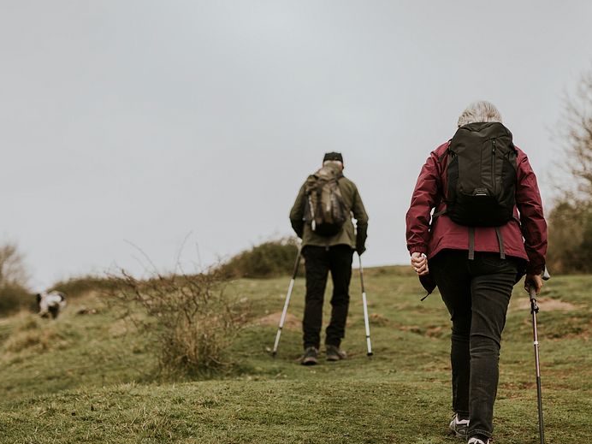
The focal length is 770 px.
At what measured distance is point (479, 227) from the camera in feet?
15.2

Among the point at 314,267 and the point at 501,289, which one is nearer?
the point at 501,289

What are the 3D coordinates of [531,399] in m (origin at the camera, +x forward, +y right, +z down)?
(6.49, 2.03, 1.54)

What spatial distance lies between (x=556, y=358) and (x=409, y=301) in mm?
7576

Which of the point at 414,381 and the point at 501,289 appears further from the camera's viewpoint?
the point at 414,381

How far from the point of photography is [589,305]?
42.7 ft

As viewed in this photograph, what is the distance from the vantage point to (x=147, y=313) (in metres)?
9.57

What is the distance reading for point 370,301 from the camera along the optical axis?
663 inches

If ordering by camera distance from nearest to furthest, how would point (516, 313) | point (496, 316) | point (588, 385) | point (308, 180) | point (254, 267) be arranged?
point (496, 316) < point (588, 385) < point (308, 180) < point (516, 313) < point (254, 267)

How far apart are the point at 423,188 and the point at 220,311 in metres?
4.99

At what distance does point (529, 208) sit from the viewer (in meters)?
4.73

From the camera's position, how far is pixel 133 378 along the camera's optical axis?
29.9ft

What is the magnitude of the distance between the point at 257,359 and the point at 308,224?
6.05ft

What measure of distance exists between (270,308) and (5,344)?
521 cm

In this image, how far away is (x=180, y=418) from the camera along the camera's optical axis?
5.50 metres

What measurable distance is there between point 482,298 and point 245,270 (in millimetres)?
19229

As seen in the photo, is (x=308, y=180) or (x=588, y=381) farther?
(x=308, y=180)

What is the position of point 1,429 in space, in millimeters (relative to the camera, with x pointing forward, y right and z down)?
(5448, -2056, 1448)

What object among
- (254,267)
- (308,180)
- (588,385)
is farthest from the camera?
(254,267)

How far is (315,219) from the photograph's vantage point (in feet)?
31.1

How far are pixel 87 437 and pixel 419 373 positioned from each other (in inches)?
168

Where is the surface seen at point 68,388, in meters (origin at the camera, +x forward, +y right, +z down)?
(9.48, -2.77, 2.04)

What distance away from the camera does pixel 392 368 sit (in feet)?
29.4
